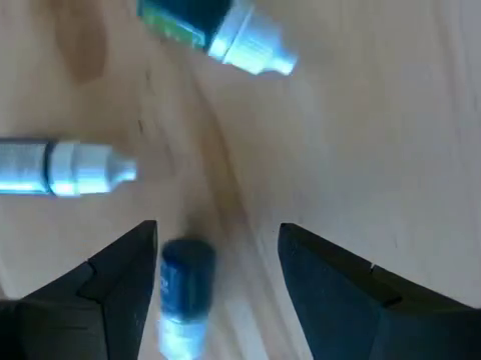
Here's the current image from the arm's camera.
Q1. How must the green-labelled bottle at [216, 28] translate in the camera frame (left/right, up/down, forward/back) to arrive where the white-capped pale bottle at [52, 167] is? Measure in cm.
A1. Left 5.0 centimeters; down 4.0 centimeters; forward 0.4 centimeters.

Q2. What direction should the gripper shift laterally to get farther from the small dark-blue bottle at [186, 280]?
A2. Right.

Q3. Which is it in the photo: is the white-capped pale bottle at [52, 167] up or down from the small dark-blue bottle at [186, 280]?
A3. Up.

